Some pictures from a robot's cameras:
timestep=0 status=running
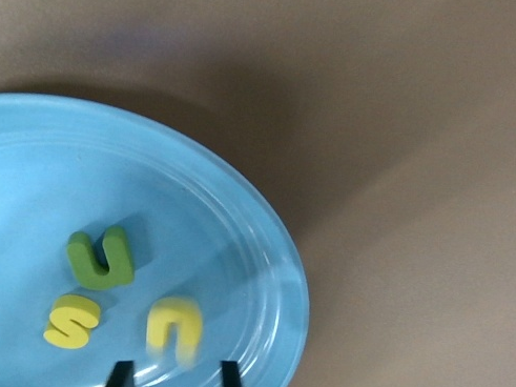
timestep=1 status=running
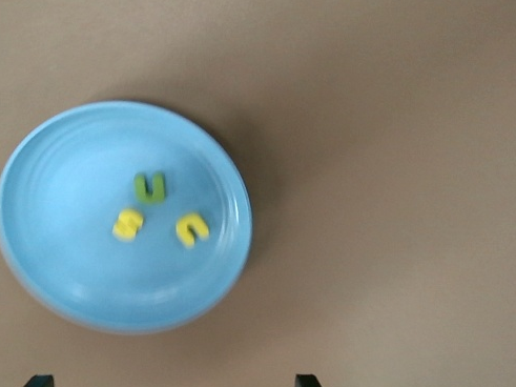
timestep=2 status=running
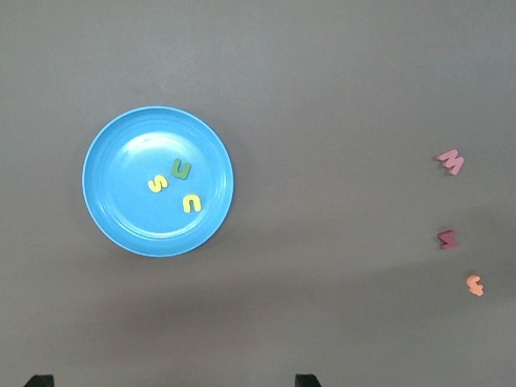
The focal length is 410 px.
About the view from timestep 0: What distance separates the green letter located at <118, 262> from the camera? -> 15.8cm
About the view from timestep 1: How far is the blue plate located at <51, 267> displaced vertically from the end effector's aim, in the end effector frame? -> 1.5cm up
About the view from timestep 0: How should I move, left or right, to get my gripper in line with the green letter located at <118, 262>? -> left
